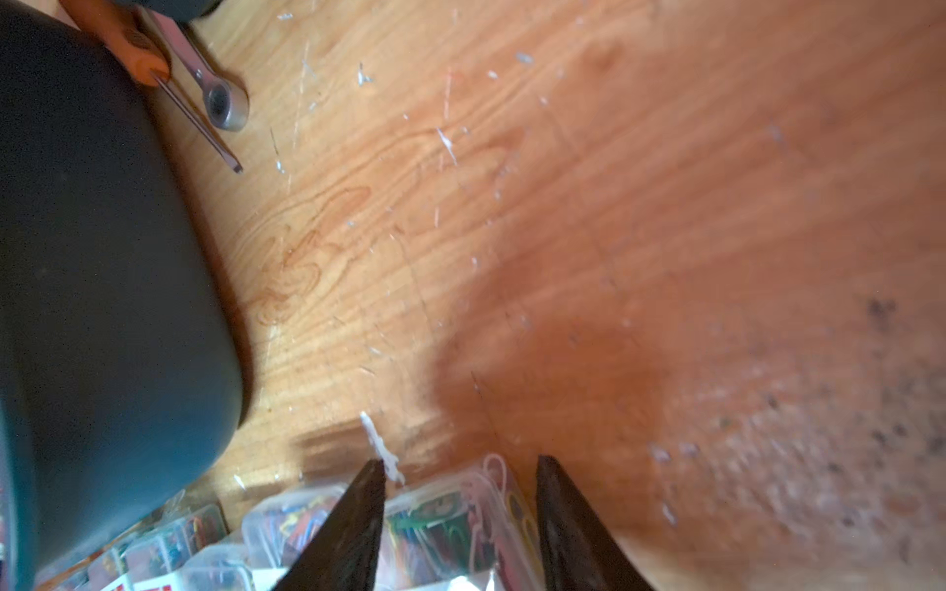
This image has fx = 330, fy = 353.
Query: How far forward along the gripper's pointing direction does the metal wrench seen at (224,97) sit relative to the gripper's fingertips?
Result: 0.100 metres
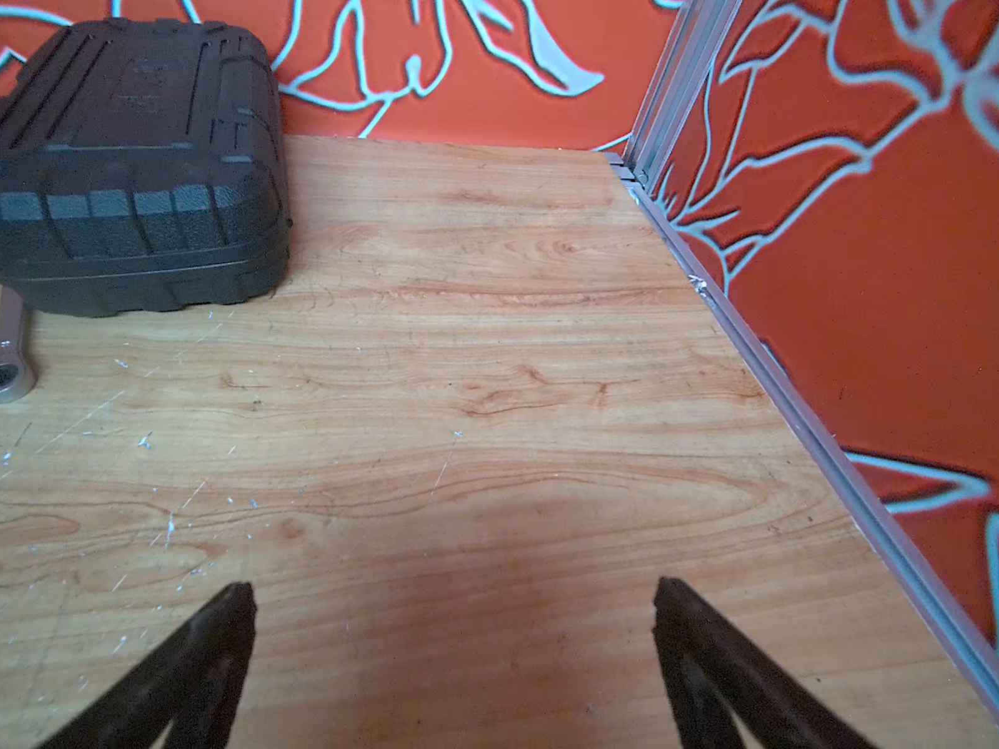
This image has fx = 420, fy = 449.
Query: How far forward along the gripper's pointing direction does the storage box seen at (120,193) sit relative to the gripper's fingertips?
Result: 0.135 metres
